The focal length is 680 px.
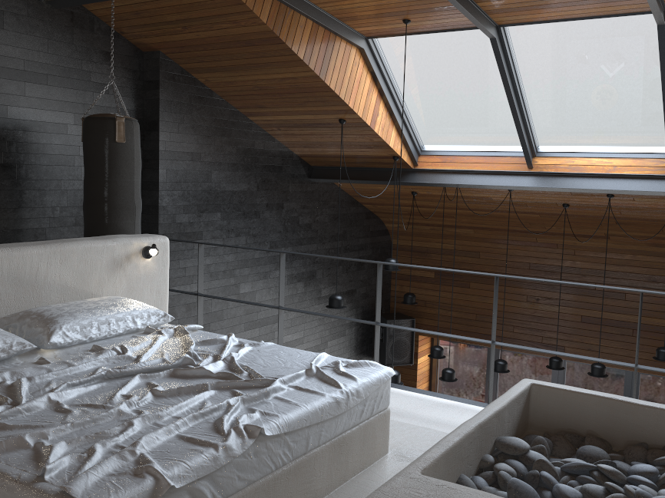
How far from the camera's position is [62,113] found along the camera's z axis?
5623mm

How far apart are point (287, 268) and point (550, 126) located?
337 centimetres

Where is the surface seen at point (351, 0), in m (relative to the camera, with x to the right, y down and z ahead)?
(0.15, -2.03, 5.52)

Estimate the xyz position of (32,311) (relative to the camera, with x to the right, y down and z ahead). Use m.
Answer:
(-1.58, 0.33, 3.63)

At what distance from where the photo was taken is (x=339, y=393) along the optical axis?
116 inches

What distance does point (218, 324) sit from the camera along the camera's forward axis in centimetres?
716

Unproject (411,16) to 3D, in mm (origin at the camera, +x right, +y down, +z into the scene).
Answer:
(669, -1977, 5750)

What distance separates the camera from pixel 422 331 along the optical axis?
16.5 feet

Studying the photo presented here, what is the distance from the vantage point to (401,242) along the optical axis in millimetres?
10159

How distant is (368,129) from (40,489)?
209 inches

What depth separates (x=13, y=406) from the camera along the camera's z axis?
2.63 m

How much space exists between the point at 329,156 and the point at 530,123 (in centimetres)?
233

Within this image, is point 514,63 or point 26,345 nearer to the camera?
point 26,345

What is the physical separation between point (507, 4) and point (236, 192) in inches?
132

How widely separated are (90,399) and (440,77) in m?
4.95

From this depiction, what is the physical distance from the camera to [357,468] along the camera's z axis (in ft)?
10.2

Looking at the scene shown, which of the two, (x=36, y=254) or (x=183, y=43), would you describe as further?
(x=183, y=43)

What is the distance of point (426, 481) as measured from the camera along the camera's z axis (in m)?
2.20

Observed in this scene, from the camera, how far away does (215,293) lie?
7081 millimetres

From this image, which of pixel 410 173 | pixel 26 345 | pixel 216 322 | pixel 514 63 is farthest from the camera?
pixel 410 173

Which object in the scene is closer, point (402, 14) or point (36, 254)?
point (36, 254)

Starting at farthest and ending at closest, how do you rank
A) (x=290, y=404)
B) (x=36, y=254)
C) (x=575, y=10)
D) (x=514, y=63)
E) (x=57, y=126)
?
1. (x=514, y=63)
2. (x=57, y=126)
3. (x=575, y=10)
4. (x=36, y=254)
5. (x=290, y=404)

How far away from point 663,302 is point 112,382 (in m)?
7.30
